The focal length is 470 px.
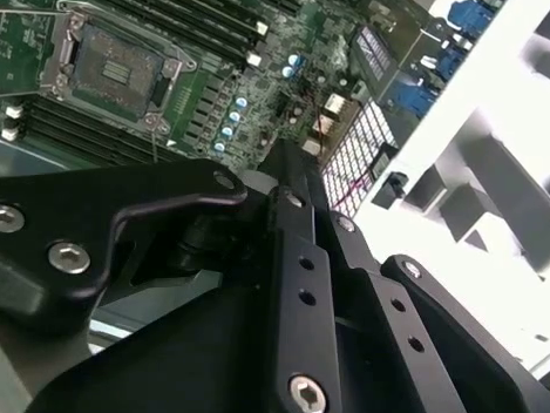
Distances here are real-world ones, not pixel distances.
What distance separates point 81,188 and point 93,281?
0.077ft

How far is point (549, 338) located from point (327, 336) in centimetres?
54.2

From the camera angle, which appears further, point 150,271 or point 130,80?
point 130,80

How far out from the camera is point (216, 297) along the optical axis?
8.5 centimetres

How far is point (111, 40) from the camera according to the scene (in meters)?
0.319

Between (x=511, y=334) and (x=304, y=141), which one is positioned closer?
(x=304, y=141)

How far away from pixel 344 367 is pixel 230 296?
0.024 m

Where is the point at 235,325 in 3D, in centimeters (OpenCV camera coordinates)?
(-0.7, 2.1, 8.1)

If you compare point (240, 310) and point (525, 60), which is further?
point (525, 60)

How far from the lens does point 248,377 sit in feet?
0.232

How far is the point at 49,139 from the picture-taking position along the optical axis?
0.362m

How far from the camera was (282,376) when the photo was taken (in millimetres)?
64

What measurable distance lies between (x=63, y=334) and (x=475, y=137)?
0.372 m

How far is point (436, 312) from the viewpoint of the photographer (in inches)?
4.18

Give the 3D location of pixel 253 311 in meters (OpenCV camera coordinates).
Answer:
(-0.004, 0.019, 0.085)

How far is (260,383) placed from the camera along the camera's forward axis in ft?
0.212

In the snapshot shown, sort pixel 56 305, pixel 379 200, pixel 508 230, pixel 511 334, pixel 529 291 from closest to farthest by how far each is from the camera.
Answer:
pixel 56 305 → pixel 379 200 → pixel 508 230 → pixel 529 291 → pixel 511 334

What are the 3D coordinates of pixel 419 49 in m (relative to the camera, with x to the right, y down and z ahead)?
(0.068, -0.074, 0.218)

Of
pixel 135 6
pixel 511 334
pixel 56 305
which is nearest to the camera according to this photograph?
pixel 56 305

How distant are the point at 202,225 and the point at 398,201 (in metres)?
0.135

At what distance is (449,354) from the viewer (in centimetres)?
10.2

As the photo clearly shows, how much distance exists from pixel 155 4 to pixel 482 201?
11.57 inches

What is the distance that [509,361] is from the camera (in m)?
0.097
